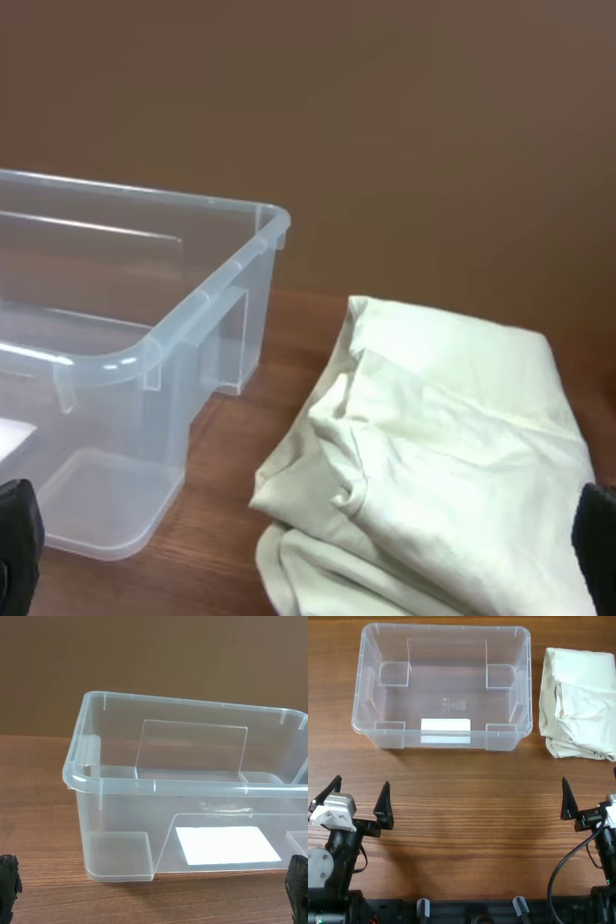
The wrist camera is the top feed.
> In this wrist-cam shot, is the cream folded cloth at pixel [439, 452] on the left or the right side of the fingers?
Right
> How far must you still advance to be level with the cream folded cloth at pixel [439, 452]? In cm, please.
About 16.5 centimeters
